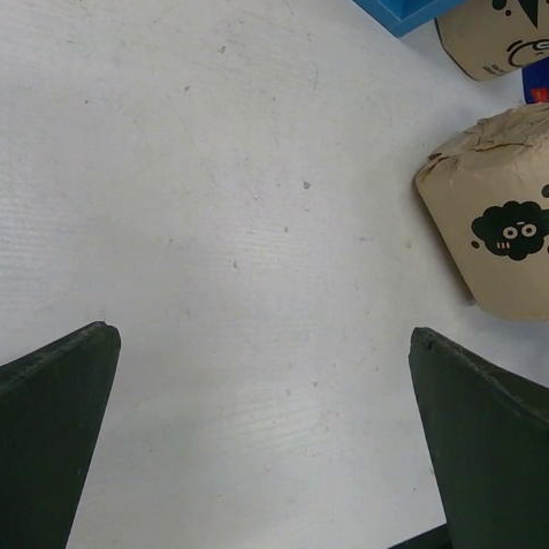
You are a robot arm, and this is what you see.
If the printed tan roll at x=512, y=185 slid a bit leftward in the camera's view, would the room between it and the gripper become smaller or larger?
smaller
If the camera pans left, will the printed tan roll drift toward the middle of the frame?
no
